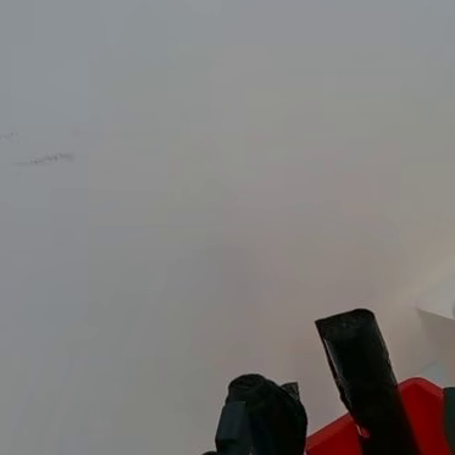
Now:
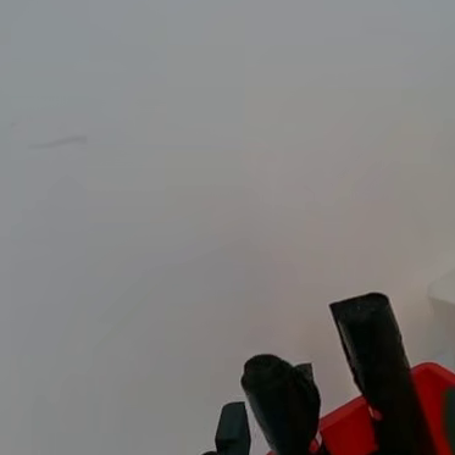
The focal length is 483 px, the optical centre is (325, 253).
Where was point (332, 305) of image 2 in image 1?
[318, 322]
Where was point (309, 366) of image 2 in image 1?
[295, 385]
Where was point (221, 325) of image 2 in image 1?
[205, 343]
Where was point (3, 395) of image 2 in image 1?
out of view
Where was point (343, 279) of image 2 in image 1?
[329, 295]
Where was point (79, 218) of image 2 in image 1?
[58, 238]
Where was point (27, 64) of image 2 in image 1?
[3, 82]
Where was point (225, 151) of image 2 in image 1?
[207, 168]
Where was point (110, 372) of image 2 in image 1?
[91, 395]
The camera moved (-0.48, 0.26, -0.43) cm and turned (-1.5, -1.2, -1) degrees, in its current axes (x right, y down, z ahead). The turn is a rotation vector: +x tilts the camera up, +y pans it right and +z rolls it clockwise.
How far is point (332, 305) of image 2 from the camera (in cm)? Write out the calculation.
Match in image 1: (318, 322)
Lens distortion: small
With the camera's turn undone = (318, 322) rotated by (1.5, 1.2, 1) degrees = (327, 309)
Shift in x = 327 − 332 = -5 px, too small to triangulate
Depth ≈ 41.1 cm
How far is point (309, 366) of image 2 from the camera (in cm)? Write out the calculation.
Match in image 1: (295, 385)
Lens distortion: small
With the camera's turn undone = (295, 385) rotated by (1.5, 1.2, 1) degrees = (303, 371)
Shift in x = 303 − 309 = -6 px, too small to triangulate
Depth ≈ 36.3 cm
